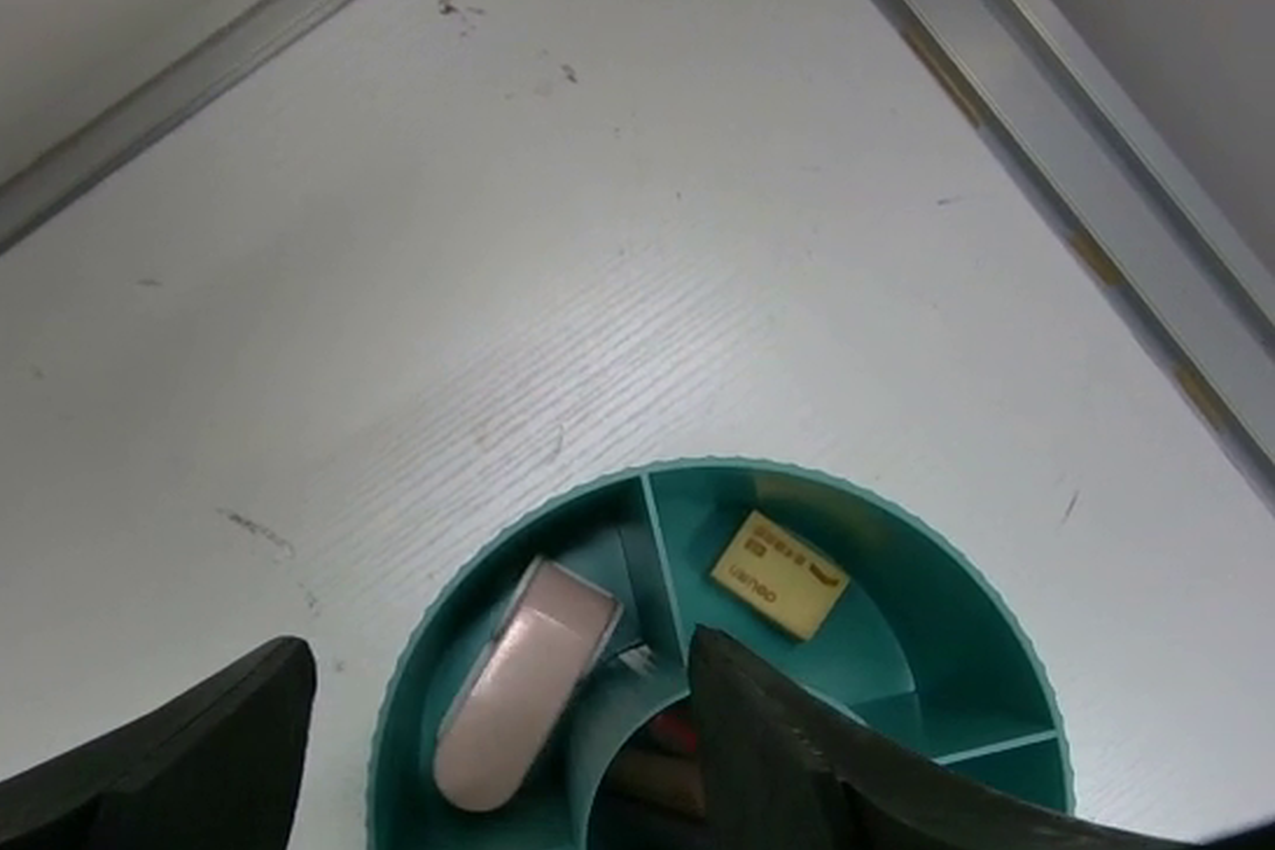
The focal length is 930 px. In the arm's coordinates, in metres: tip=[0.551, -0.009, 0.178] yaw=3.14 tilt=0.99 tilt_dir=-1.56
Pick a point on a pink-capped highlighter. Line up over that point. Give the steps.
Pink-capped highlighter: pixel (545, 645)
Where the gripper would land: (518, 648)
Offset right in the image: about 0.006 m
Offset up in the image: about 0.001 m
Image right, in the arm's axes = (cos(yaw), sin(yaw)) = (cos(3.14), sin(3.14)) = (-1.000, 0.002)
Image up, in the arm's axes = (-sin(yaw), cos(yaw)) = (-0.002, -1.000)
Move = offset right * image right + offset up * image up = 0.006 * (-1.000, 0.002) + 0.001 * (-0.002, -1.000) = (-0.006, -0.001) m
Goal = tip + move = (0.551, -0.009) + (-0.006, -0.001) = (0.545, -0.010) m
Length of the move = sqrt((-0.006)^2 + (-0.001)^2) = 0.006 m
Lined up to begin with (within 0.02 m)? 0.006 < 0.02, so yes
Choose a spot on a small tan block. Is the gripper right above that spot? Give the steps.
Small tan block: pixel (769, 568)
Where the gripper would land: (518, 648)
Offset right in the image: about 0.065 m
Offset up in the image: about 0.019 m
Image right, in the arm's axes = (cos(yaw), sin(yaw)) = (cos(3.14), sin(3.14)) = (-1.000, 0.002)
Image up, in the arm's axes = (-sin(yaw), cos(yaw)) = (-0.002, -1.000)
Move = offset right * image right + offset up * image up = 0.065 * (-1.000, 0.002) + 0.019 * (-0.002, -1.000) = (-0.065, -0.019) m
Goal = tip + move = (0.551, -0.009) + (-0.065, -0.019) = (0.486, -0.028) m
Length of the move = sqrt((-0.065)^2 + (-0.019)^2) = 0.068 m
Lined up (within 0.02 m)? 0.068 >= 0.02, so no
